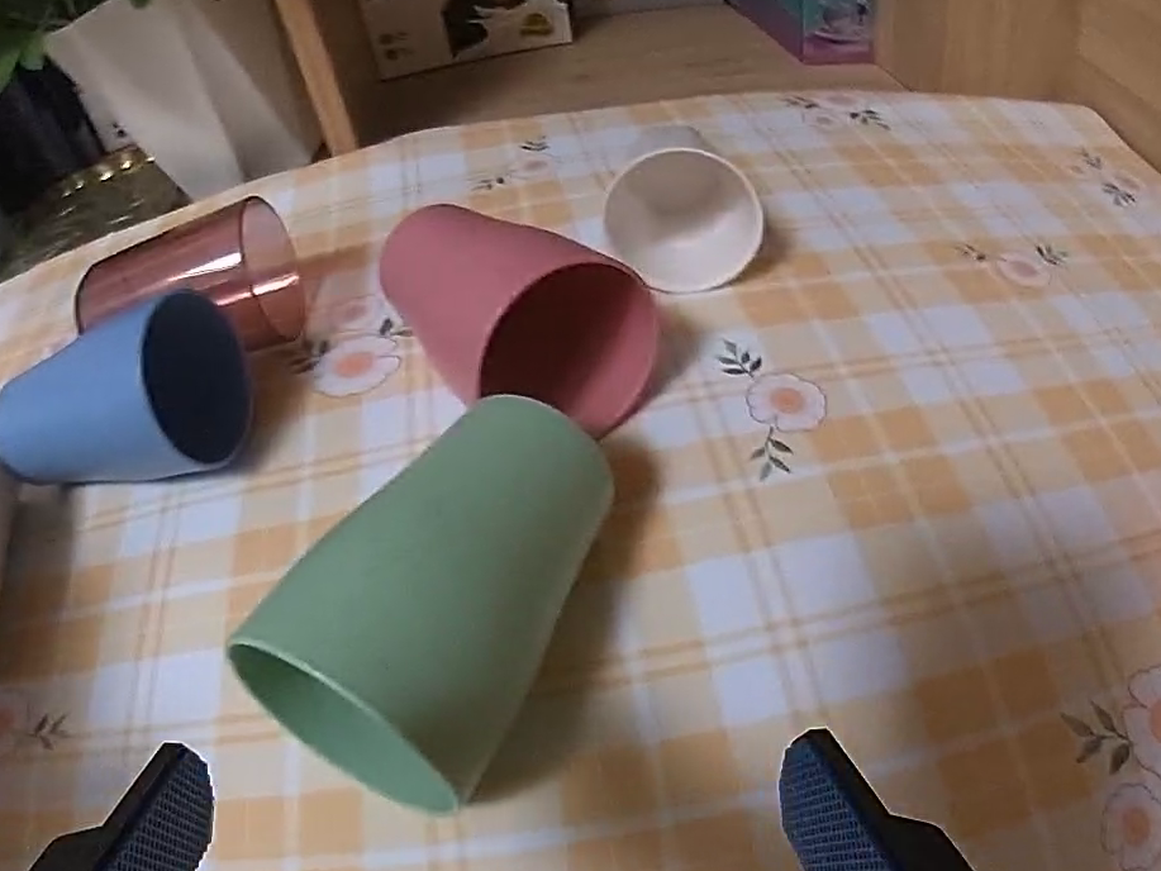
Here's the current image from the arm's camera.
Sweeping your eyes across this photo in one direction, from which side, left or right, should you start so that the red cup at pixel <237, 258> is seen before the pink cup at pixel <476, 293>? left
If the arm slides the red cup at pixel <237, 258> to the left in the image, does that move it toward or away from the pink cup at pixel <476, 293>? away from
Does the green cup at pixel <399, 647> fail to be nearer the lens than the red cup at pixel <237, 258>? no
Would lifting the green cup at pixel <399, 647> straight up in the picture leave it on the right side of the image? no
